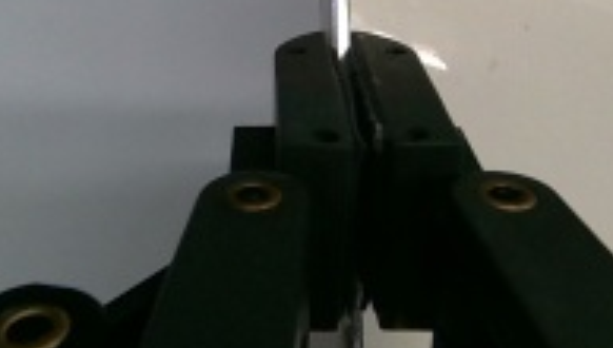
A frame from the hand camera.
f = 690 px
What's nearer the camera in this picture, the surface at (175, 109) or the surface at (349, 42)? Answer in JSON. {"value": "surface at (349, 42)"}
How far does the dish near (601, 77) sit from the surface at (175, 327), in centimetres? Answer in JSON. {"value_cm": 16.5}
how far the surface at (175, 109) from the surface at (1, 197)
[centimetres] Answer in JSON. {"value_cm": 4.6}
